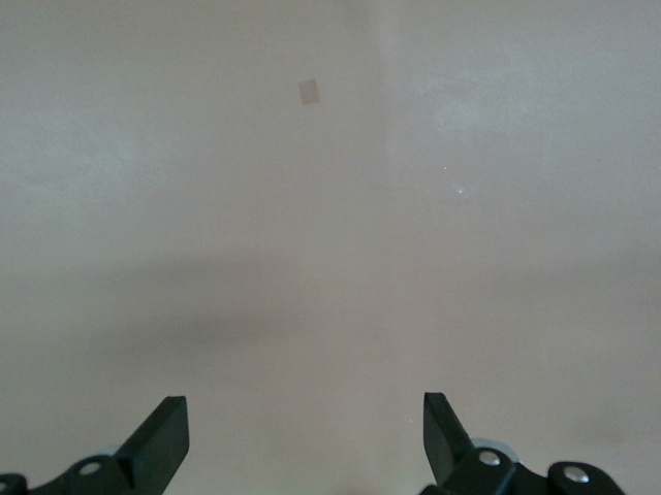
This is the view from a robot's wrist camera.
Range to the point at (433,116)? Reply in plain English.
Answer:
Close to 537 mm.
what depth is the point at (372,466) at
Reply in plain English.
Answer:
638 mm, roughly.
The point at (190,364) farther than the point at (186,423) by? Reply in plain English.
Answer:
Looks like 439 mm.
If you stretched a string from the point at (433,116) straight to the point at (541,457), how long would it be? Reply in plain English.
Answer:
About 563 mm apart.
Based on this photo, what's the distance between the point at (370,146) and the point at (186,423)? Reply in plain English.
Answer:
Straight line: 451 mm.
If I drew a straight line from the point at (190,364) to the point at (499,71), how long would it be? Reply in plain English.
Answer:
About 601 mm.
